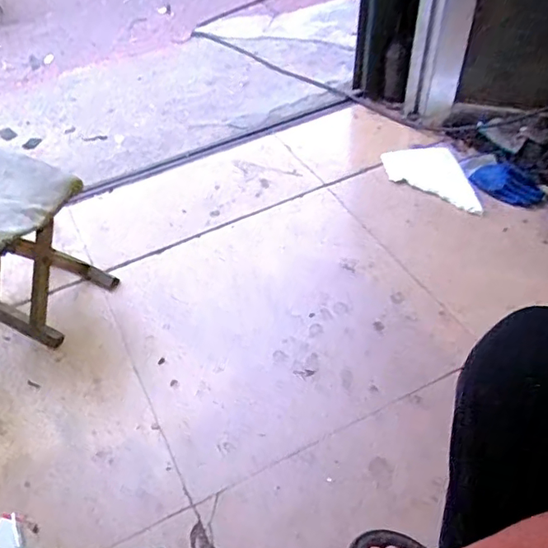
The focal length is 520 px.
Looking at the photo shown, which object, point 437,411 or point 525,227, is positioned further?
point 525,227

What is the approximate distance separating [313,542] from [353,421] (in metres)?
0.217

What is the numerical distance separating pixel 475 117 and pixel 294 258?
28.18 inches

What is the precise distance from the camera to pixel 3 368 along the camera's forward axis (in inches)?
39.46

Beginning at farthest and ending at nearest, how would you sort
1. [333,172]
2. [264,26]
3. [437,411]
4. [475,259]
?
[264,26] > [333,172] > [475,259] > [437,411]

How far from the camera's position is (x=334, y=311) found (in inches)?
41.74

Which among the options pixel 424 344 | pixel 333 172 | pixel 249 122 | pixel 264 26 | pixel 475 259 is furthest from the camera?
pixel 264 26

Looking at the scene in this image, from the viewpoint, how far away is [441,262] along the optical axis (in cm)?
115.3

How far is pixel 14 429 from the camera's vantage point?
2.971 feet

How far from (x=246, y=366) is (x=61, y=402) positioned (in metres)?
0.353

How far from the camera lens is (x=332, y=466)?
837 millimetres

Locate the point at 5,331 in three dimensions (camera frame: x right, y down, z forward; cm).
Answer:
(-56.4, 12.2, 106.1)

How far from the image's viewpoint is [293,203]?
4.254 ft

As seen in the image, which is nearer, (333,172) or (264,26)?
(333,172)

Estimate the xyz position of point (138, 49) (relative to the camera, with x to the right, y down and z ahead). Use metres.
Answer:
(-0.572, -0.932, 2.250)

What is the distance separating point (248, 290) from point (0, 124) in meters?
1.247

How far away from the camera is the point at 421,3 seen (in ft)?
4.344

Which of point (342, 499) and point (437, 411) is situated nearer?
point (342, 499)

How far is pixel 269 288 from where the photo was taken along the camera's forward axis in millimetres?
1106

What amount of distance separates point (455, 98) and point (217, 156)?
68.0 cm

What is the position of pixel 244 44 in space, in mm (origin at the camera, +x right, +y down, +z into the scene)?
(-121, -913, 2165)

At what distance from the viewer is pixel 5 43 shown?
2.448m

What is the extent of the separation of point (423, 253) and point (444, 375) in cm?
33.6
